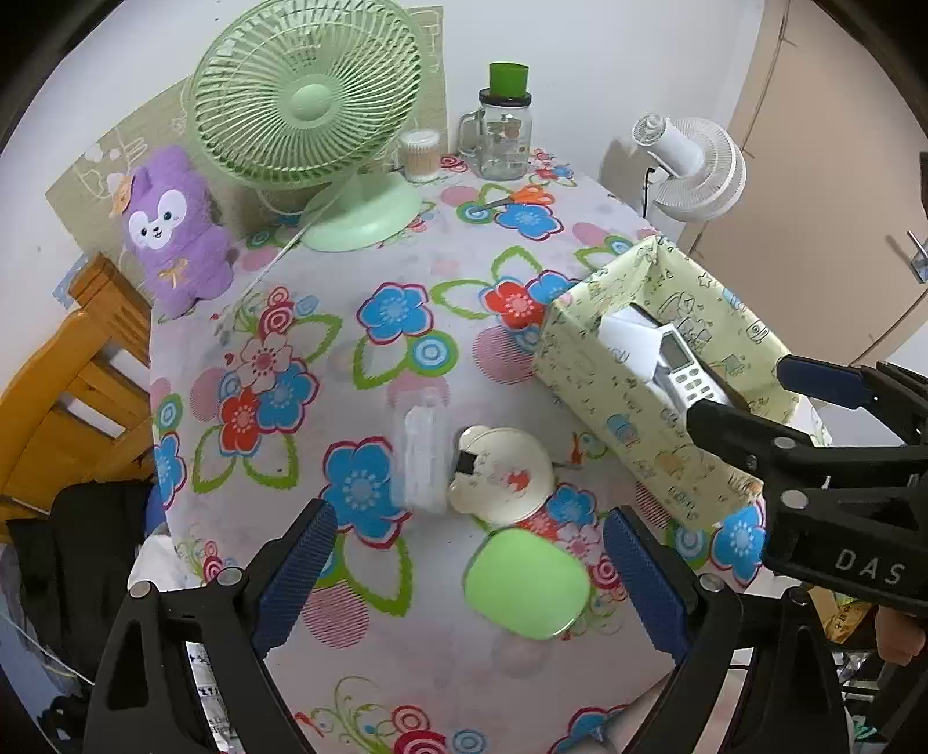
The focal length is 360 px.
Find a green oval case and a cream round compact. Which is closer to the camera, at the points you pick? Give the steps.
Green oval case: pixel (528, 583), depth ≈ 23.7 cm
Cream round compact: pixel (501, 472), depth ≈ 26.6 cm
Compare the depths: 23.7 < 26.6
Answer: green oval case
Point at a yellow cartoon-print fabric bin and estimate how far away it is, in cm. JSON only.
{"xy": [614, 395], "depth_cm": 22.7}
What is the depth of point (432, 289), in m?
0.361
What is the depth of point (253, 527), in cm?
25.8
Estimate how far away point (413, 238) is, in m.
0.399
